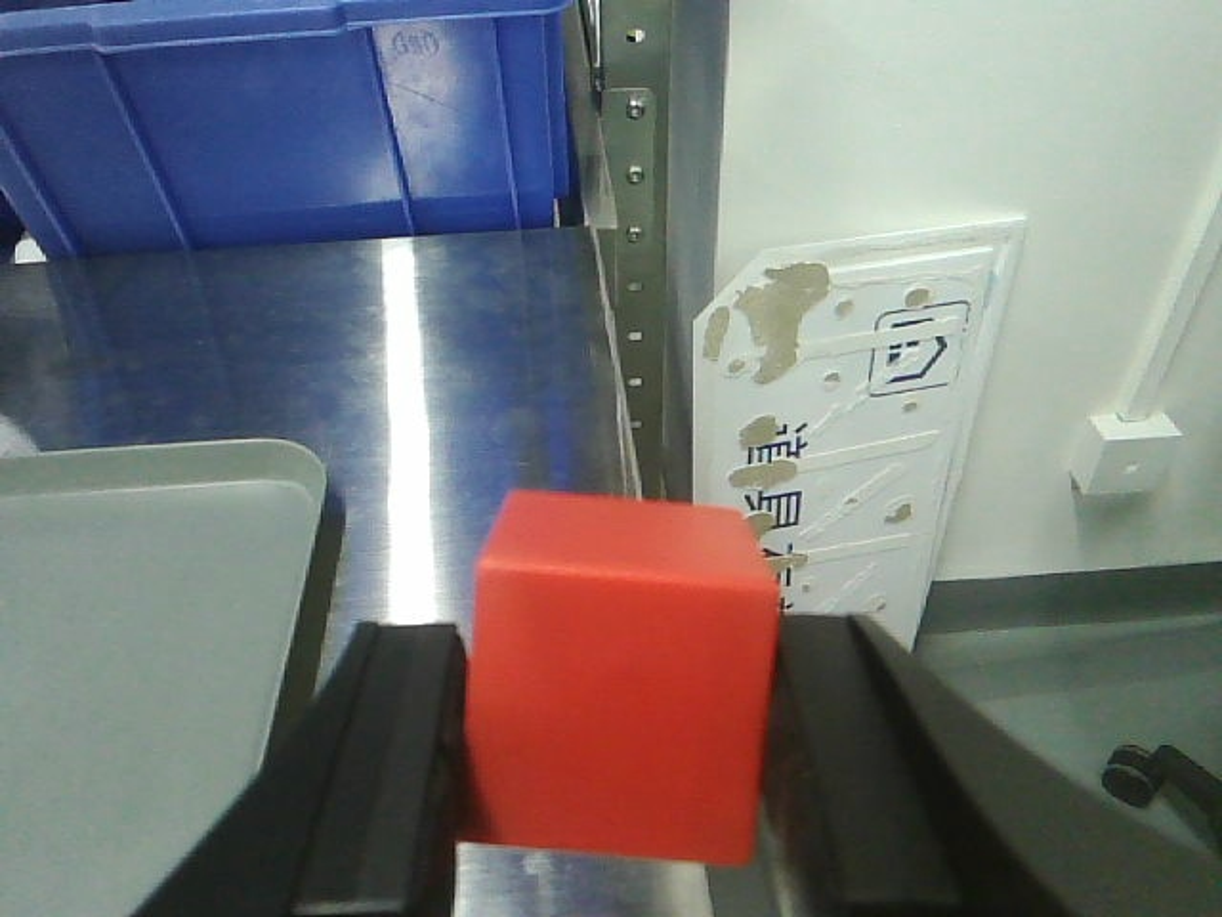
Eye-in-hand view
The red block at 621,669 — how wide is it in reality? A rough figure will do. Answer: 3 cm.
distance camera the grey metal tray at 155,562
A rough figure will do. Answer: 37 cm.
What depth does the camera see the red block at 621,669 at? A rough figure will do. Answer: 10 cm.
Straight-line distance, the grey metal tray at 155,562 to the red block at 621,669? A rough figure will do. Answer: 32 cm.
